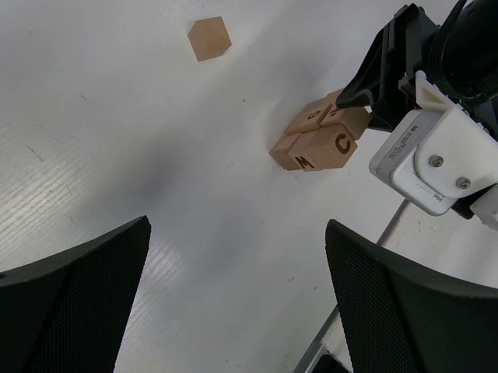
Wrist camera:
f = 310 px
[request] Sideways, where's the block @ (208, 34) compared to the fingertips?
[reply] Should be 3.6 cm to the left.
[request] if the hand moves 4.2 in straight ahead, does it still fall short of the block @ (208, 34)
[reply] yes
